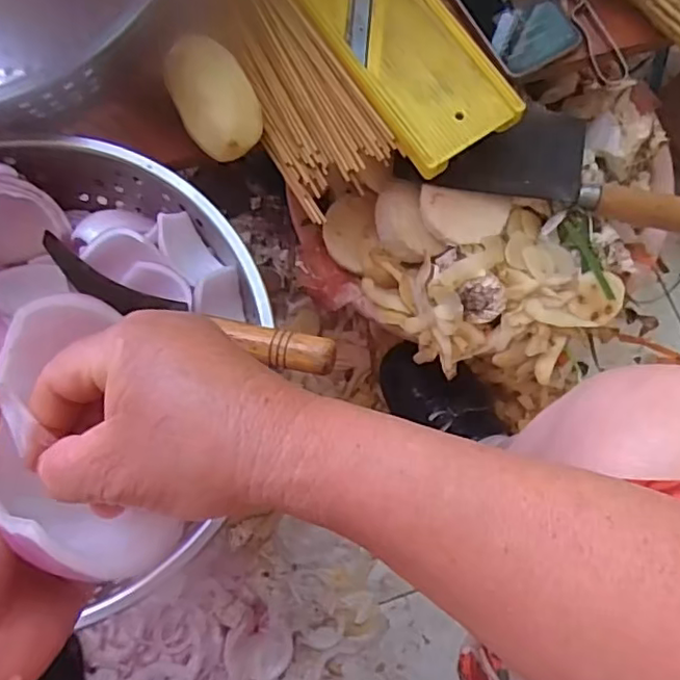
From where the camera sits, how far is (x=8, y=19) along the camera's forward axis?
58.0 centimetres

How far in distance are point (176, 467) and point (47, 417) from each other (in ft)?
0.24

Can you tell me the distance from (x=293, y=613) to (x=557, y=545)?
0.56m

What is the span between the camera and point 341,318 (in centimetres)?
78.6

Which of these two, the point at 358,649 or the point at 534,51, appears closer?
the point at 534,51

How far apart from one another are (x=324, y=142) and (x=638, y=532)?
0.41m

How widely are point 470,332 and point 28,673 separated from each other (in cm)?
44.1

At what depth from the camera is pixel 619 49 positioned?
549 mm

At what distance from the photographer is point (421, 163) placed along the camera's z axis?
0.52m

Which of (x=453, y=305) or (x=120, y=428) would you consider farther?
(x=453, y=305)

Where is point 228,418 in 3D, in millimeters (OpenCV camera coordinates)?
(-39, 27, 219)

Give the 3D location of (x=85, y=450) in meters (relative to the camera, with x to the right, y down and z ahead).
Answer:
(-0.092, 0.040, 0.228)

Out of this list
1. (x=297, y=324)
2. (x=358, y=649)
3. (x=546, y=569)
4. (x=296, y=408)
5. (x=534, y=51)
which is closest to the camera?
(x=546, y=569)

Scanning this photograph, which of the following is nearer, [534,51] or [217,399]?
[217,399]

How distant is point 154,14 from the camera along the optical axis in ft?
1.83

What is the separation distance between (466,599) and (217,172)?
72.1 cm

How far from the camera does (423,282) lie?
58.4cm

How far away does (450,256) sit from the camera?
1.897 feet

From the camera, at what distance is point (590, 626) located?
0.650 feet

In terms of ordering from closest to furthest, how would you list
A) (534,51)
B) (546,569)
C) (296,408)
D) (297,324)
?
(546,569) < (296,408) < (534,51) < (297,324)

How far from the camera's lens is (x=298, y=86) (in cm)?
54.1

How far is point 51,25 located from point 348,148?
30.4cm

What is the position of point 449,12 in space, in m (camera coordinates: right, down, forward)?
(0.095, -0.283, 0.546)
